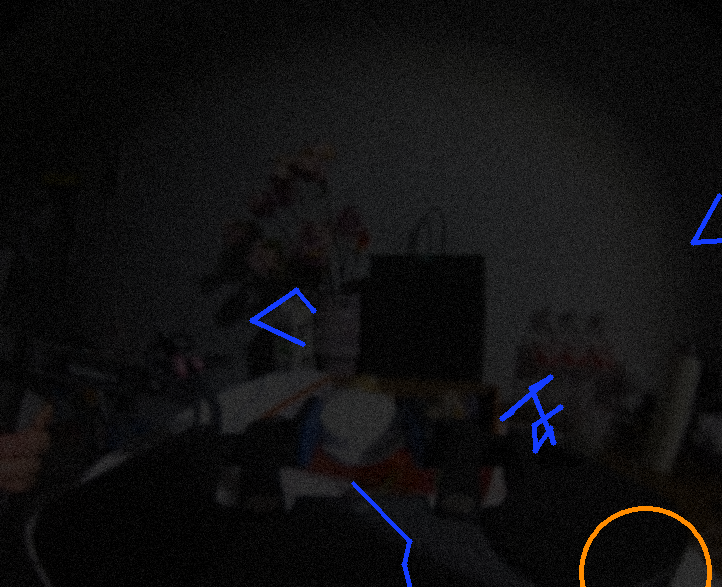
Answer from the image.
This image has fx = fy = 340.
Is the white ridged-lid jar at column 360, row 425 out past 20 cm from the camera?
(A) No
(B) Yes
A
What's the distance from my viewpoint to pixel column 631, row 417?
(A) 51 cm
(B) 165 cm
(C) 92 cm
A
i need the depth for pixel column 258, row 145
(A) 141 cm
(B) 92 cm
B
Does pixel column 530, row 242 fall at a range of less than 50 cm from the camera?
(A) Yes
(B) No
B
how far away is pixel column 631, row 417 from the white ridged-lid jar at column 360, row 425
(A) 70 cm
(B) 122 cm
A
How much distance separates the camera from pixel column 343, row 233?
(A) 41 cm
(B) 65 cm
B
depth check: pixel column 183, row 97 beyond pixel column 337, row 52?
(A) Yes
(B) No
A
